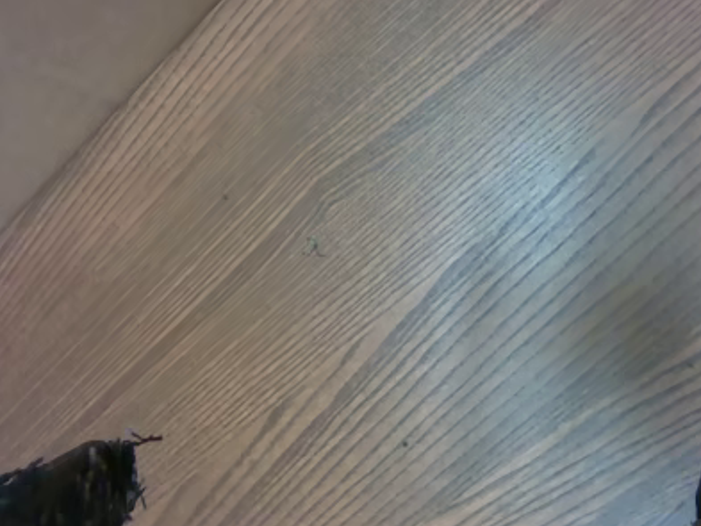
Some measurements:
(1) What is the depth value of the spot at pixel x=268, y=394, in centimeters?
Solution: 41.4 centimeters.
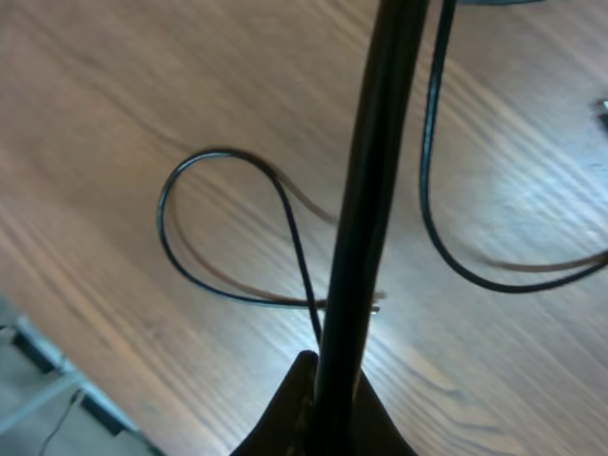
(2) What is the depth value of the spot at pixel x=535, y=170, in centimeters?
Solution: 24.0 centimeters.
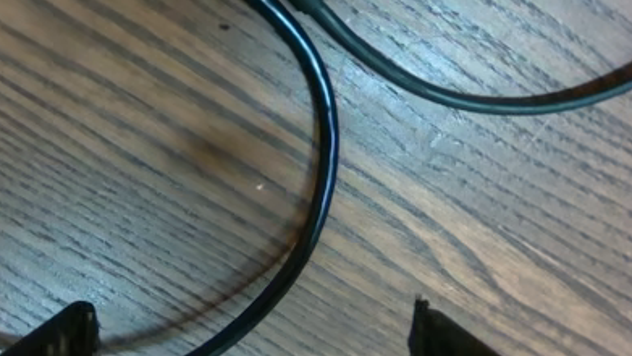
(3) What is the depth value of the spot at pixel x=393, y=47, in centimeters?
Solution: 13.0 centimeters.
